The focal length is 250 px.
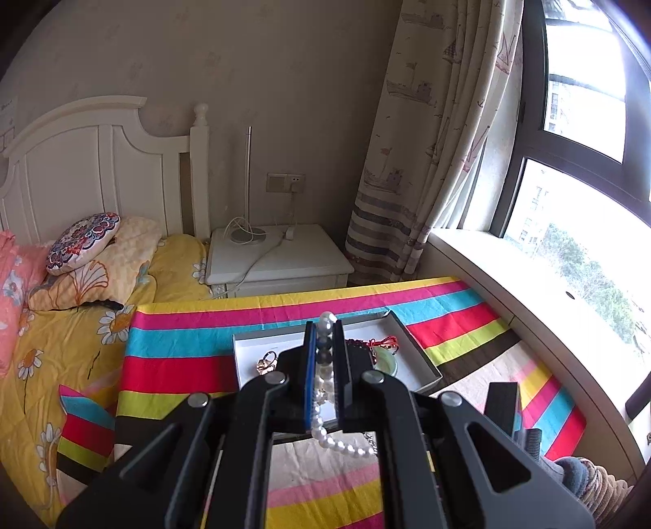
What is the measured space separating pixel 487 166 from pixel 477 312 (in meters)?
0.589

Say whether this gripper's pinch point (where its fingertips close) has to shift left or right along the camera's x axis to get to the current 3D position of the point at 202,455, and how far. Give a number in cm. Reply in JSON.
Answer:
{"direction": "left", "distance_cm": 3.4}

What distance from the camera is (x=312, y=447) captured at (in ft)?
0.849

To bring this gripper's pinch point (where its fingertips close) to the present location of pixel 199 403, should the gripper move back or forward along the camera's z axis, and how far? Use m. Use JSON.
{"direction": "back", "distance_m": 0.066}

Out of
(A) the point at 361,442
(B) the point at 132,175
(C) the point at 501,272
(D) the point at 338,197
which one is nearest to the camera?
(A) the point at 361,442

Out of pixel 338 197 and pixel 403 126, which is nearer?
pixel 403 126

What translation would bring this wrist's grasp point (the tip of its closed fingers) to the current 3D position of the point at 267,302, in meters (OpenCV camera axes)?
(-0.111, 0.034, 0.354)

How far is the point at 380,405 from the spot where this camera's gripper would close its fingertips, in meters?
0.065

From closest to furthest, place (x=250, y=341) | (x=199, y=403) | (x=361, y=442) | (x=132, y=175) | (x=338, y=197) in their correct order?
(x=199, y=403)
(x=361, y=442)
(x=250, y=341)
(x=132, y=175)
(x=338, y=197)

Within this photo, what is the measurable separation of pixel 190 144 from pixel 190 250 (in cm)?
42.3

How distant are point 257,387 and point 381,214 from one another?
0.917 meters

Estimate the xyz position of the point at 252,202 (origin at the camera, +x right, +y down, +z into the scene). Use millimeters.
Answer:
(-327, -295, 1075)

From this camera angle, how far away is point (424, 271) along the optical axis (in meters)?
0.823

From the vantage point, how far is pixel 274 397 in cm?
7.3

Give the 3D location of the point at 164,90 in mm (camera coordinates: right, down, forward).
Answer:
(-648, -718, 667)

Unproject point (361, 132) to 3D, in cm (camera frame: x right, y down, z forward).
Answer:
(17.6, -63.8, 105.3)

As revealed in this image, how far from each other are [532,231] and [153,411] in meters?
1.301

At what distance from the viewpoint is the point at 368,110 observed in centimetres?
99.7

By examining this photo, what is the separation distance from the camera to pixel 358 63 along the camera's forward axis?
2.800 ft

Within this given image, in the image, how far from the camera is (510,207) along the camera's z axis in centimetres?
82.7

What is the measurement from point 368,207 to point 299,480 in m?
0.888

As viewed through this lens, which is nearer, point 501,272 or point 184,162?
point 501,272

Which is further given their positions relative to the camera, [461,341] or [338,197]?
[338,197]

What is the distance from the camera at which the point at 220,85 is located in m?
0.752

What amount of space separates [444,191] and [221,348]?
687mm

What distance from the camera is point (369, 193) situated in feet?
3.027

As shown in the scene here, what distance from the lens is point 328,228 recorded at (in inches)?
50.23
